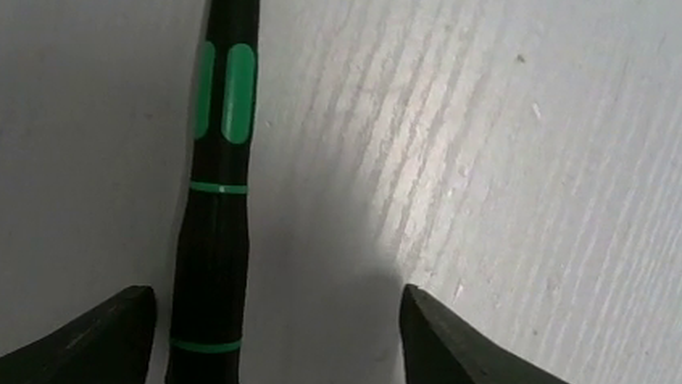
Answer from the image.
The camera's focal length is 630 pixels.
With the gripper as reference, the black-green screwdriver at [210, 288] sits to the left.
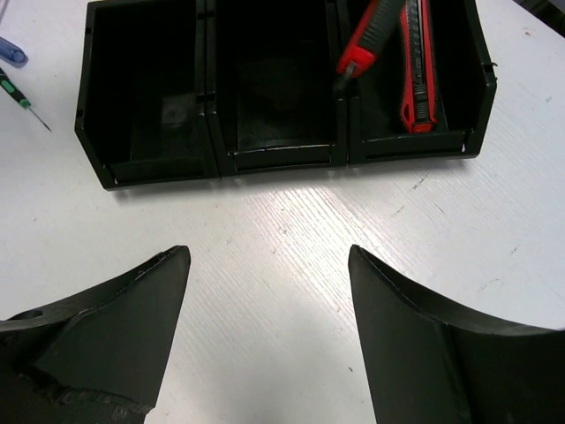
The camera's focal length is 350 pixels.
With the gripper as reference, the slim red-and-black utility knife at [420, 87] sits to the right.
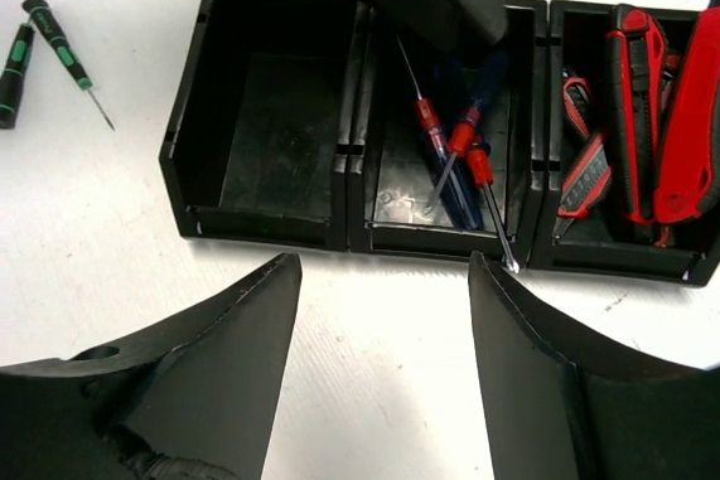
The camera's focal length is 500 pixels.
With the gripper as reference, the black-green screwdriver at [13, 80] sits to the left.
